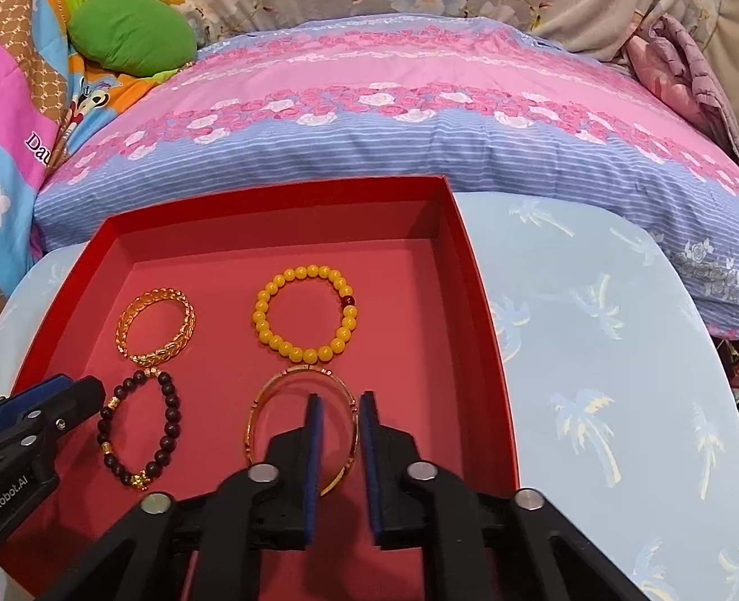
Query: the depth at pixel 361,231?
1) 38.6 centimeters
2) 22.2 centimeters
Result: 2)
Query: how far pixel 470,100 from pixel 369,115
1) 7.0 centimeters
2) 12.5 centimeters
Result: 2)
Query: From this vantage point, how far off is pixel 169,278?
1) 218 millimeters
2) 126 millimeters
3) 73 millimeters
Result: 1)
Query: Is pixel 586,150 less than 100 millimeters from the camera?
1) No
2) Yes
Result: 1)
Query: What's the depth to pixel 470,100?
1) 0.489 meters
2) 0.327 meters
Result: 2)
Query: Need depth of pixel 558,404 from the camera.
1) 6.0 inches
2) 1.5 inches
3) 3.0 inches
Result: 1)
